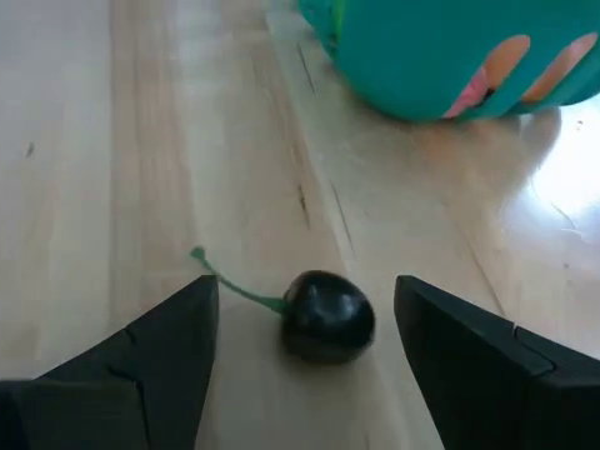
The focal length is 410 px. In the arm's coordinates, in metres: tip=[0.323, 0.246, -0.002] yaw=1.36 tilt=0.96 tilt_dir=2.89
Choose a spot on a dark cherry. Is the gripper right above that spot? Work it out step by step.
Dark cherry: pixel (326, 316)
Spot straight below the gripper: (319, 294)
Error right in the image: about 0.001 m
Error up in the image: about -0.008 m
Image right, in the arm's axes = (cos(yaw), sin(yaw)) = (cos(1.36), sin(1.36)) = (0.209, 0.978)
Image up, in the arm's axes = (-sin(yaw), cos(yaw)) = (-0.978, 0.209)
Move = error right * image right + error up * image up = 0.001 * (0.209, 0.978) + (-0.008) * (-0.978, 0.209) = (0.008, -0.001) m
Target = tip + move = (0.323, 0.246) + (0.008, -0.001) = (0.331, 0.245) m
Length of the move = sqrt(0.008^2 + (-0.001)^2) = 0.008 m
Lined up (within 0.02 m)? 0.008 < 0.02, so yes
